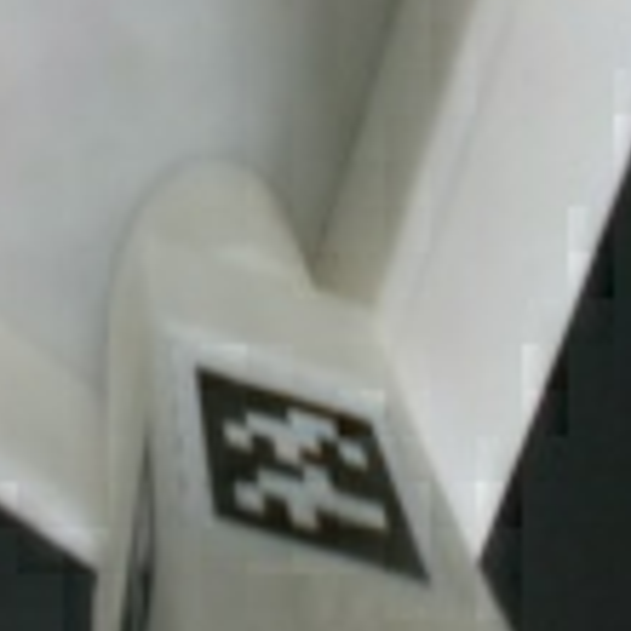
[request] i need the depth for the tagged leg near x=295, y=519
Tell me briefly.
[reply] Approximately 3.2 in.
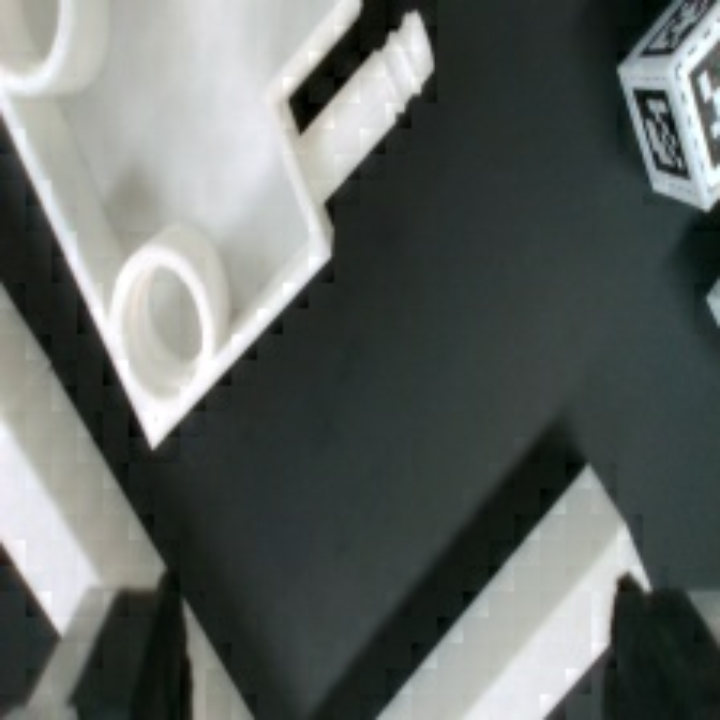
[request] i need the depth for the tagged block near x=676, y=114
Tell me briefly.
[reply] Approximately 6.3 in.
